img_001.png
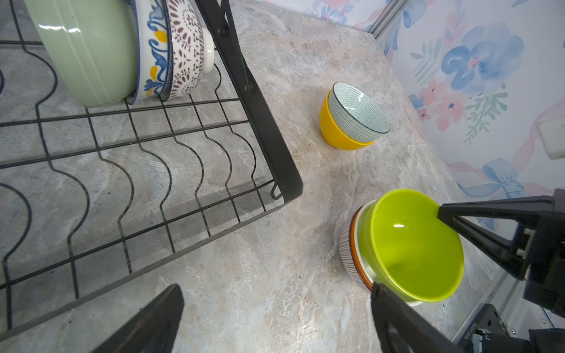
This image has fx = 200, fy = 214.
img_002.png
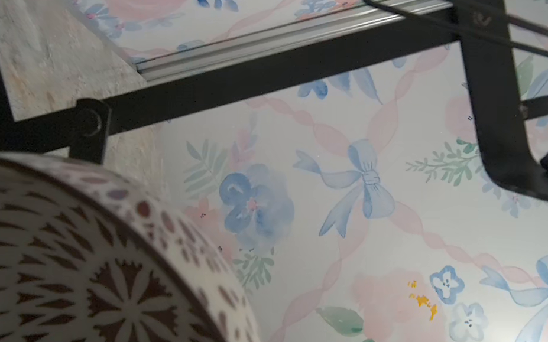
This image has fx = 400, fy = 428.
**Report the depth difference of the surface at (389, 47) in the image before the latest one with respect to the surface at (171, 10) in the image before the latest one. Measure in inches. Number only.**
17.9

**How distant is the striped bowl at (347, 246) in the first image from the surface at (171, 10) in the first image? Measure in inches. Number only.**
11.2

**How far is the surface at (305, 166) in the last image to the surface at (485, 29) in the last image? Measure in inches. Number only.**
23.4

